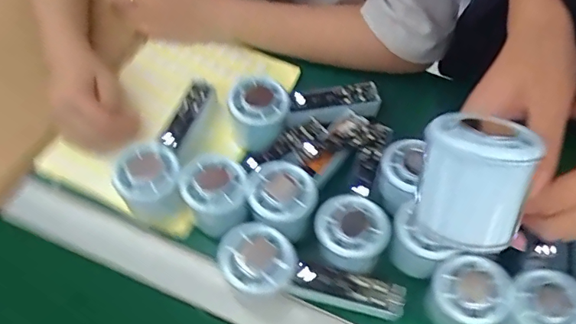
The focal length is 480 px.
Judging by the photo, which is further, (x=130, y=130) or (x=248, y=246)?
(x=130, y=130)

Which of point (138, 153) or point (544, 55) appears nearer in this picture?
point (544, 55)

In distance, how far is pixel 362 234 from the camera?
39.8 cm

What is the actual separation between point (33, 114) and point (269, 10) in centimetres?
69.7

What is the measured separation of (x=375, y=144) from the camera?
467mm

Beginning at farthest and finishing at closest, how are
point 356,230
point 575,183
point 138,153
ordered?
point 138,153 > point 356,230 > point 575,183

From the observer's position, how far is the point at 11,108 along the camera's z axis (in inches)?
39.69

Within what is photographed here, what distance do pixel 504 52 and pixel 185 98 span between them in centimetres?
31.3

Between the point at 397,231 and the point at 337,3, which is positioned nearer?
the point at 397,231

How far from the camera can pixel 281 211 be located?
0.42 metres

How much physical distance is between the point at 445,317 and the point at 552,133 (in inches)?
8.67

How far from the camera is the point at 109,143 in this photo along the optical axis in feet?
1.65

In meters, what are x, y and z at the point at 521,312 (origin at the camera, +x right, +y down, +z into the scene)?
(0.184, 0.118, 0.357)

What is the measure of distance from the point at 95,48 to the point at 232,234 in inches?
11.81

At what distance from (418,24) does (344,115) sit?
11.5 cm

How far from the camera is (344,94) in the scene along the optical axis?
0.50 metres

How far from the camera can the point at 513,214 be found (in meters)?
0.24

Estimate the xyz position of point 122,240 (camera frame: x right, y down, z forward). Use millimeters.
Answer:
(-218, 105, 660)

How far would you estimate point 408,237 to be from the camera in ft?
1.30

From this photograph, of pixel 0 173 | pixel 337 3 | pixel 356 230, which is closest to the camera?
pixel 356 230

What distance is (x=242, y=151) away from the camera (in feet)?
1.66

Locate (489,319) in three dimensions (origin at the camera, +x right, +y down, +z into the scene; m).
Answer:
(0.159, 0.124, 0.358)

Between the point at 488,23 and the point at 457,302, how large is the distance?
1.036 feet
